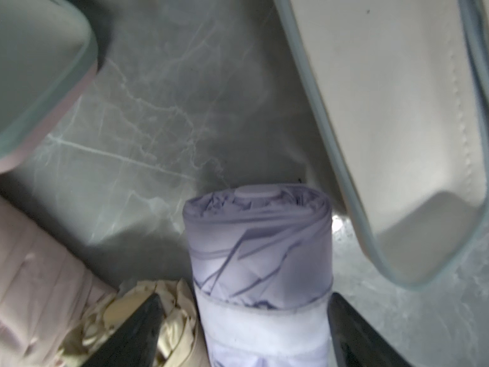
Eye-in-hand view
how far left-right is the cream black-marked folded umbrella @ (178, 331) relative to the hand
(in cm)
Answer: For the fingers to line up with the cream black-marked folded umbrella @ (178, 331), the hand should shift 3.1 centimeters to the left.
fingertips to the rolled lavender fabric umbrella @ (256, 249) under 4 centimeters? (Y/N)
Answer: Y
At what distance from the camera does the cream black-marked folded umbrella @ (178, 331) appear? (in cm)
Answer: The estimated depth of the cream black-marked folded umbrella @ (178, 331) from the camera is 10.7 centimeters.
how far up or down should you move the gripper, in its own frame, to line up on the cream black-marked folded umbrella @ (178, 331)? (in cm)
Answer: Measured in the wrist cam image, the cream black-marked folded umbrella @ (178, 331)'s vertical distance from the end effector's aim line is 2.2 centimeters down.
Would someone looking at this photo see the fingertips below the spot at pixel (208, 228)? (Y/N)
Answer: Y.
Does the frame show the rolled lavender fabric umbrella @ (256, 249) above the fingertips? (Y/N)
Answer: Y.
